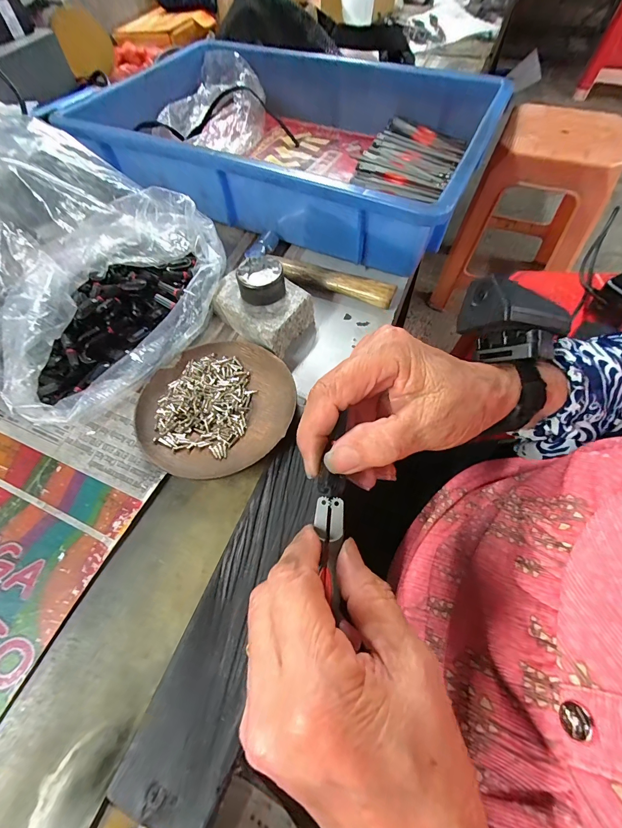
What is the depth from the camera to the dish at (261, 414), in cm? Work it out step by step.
Opposite edges: (134, 410), (295, 410)
True size parallel to the image plane ≈ 12.0 cm
Apparent size = 295 − 134 = 161 px
Focal length ≈ 350 px
Distance = focal length × true size ÷ apparent size = 350 × 12.0 ÷ 161 = 26.1 cm
